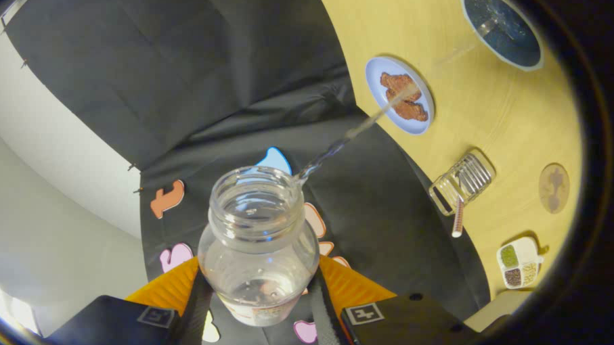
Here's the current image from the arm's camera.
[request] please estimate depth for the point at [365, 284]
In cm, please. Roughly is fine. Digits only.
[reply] 10
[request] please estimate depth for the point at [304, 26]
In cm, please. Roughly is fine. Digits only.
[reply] 67
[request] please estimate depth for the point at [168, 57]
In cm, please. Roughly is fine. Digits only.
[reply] 60
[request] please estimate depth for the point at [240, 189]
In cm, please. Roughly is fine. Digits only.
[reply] 9
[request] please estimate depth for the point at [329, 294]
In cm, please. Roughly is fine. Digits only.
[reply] 9
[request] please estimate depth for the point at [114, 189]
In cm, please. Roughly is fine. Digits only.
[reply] 122
